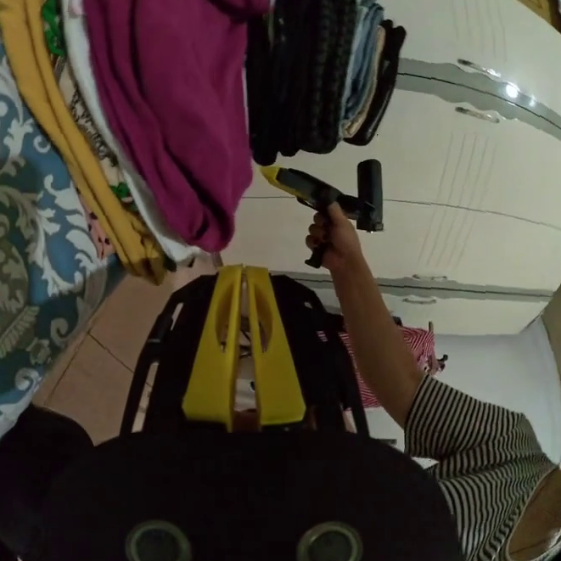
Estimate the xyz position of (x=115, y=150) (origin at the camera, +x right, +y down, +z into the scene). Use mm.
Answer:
(-220, -180, 244)

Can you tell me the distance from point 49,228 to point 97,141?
0.458 ft

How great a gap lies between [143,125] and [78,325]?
317 mm

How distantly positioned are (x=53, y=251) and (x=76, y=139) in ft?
0.528

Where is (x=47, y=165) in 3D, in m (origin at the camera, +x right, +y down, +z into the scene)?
(-0.310, -0.161, 0.198)

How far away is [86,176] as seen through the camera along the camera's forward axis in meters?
0.239

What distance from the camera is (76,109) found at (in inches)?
7.21

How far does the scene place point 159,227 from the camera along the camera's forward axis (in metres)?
0.329

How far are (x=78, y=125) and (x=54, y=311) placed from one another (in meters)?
0.267

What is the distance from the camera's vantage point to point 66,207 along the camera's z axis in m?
0.244

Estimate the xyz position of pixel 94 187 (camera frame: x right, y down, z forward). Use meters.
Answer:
(-0.256, -0.133, 0.252)

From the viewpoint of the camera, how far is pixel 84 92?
174 millimetres

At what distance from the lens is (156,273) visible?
385 millimetres

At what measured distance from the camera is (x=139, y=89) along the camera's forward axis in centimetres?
21.1

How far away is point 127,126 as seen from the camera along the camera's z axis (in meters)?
0.229

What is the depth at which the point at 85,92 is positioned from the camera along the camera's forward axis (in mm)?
175
